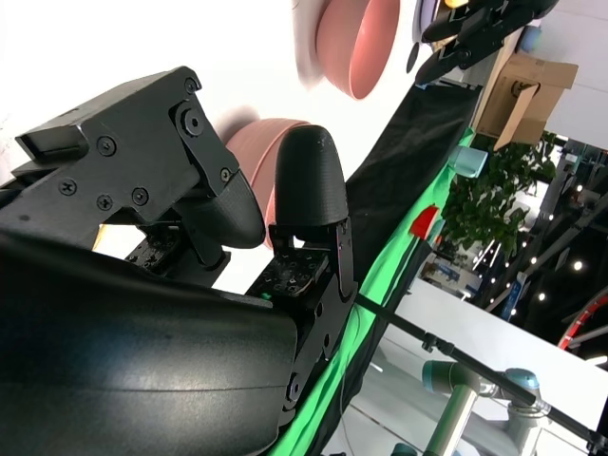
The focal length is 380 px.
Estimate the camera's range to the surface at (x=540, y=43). Its depth is about 170.7 centimeters.
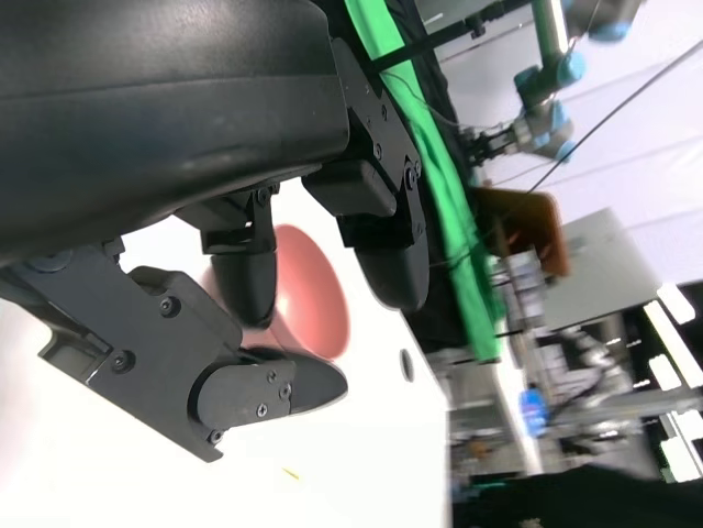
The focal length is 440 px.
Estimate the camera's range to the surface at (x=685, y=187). Its depth is about 198.4 centimeters.
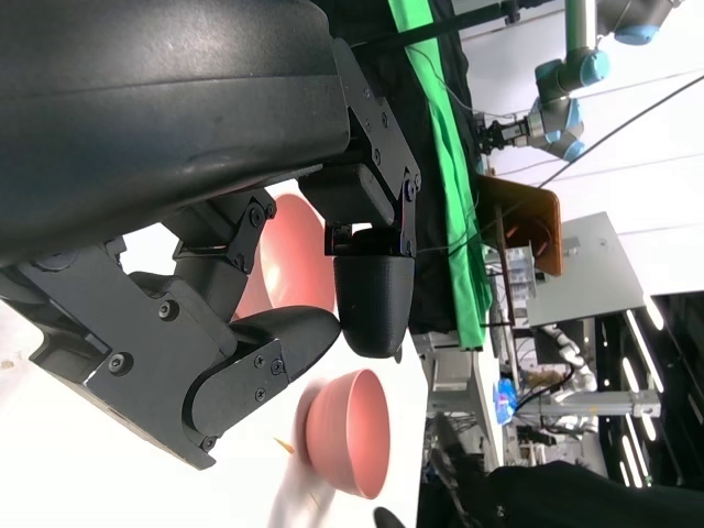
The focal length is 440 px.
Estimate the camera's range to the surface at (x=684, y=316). Its depth is about 355.4 centimeters.
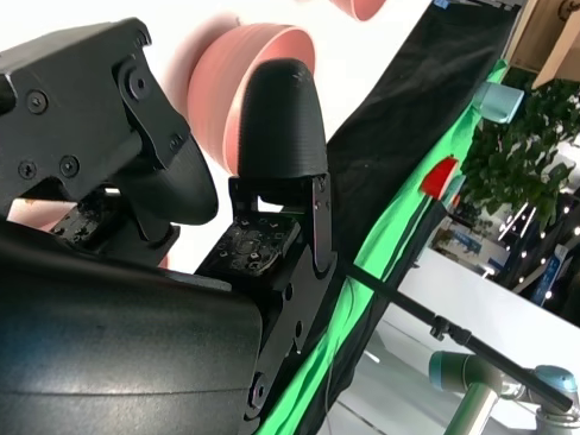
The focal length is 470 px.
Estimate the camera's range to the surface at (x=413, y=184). Its depth is about 97.6 centimeters.
